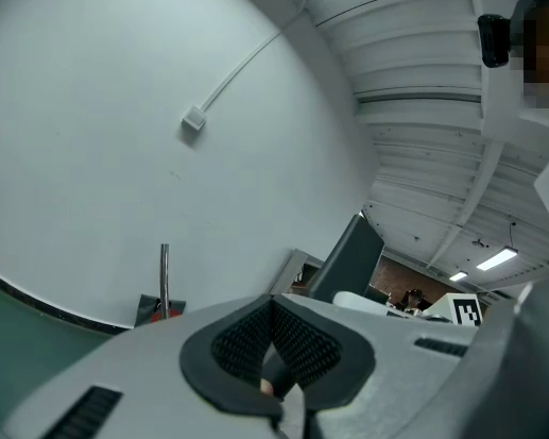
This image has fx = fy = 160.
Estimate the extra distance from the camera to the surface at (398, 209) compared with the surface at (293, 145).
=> 71.9 inches
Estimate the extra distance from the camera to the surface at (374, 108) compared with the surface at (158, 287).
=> 18.0 inches
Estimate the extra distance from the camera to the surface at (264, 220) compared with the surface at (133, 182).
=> 20.5 inches
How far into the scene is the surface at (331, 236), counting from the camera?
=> 67.3 inches
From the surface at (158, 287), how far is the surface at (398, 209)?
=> 154.2 inches
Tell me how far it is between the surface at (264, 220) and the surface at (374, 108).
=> 58.5 inches
